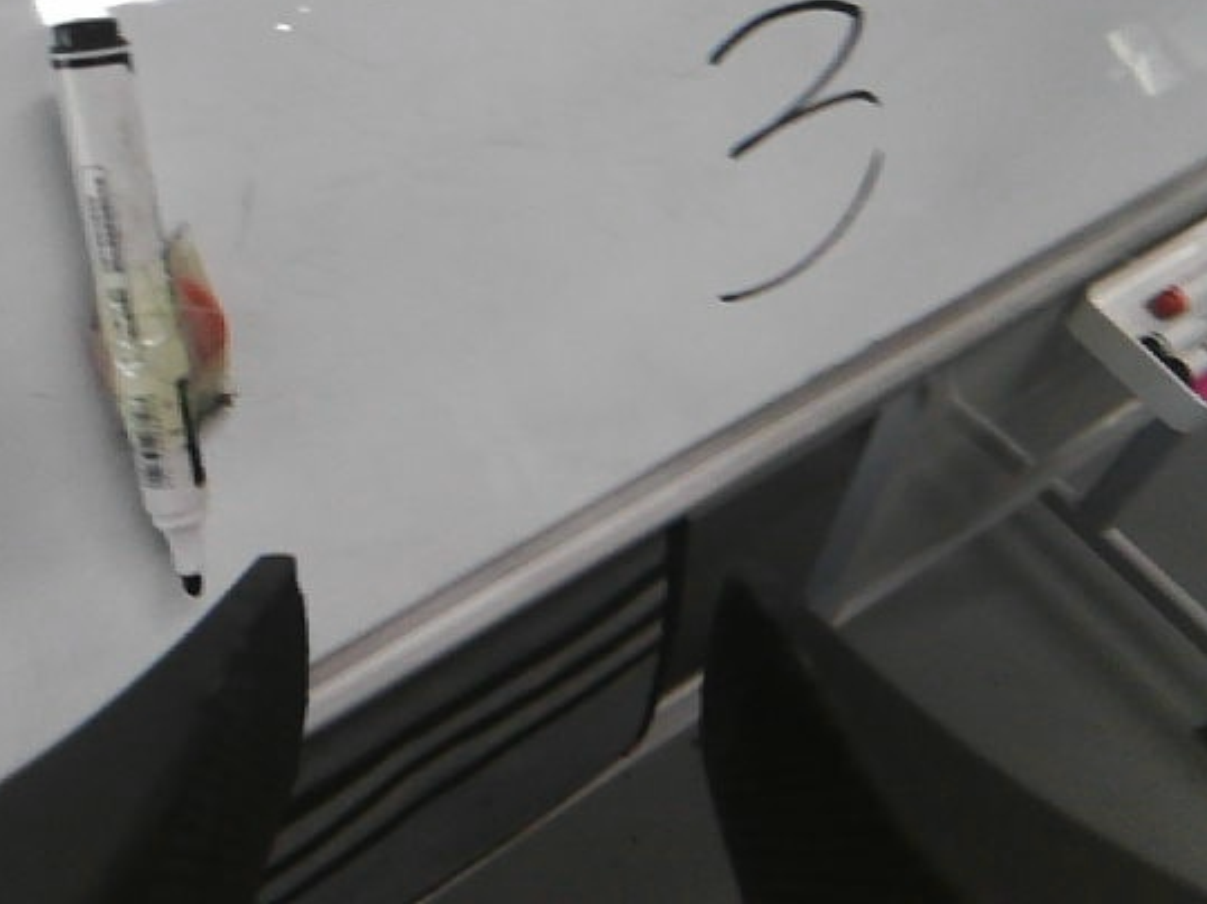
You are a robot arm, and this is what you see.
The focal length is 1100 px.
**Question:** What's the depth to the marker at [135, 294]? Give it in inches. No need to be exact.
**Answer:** 9

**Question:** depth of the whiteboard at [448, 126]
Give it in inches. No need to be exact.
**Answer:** 11

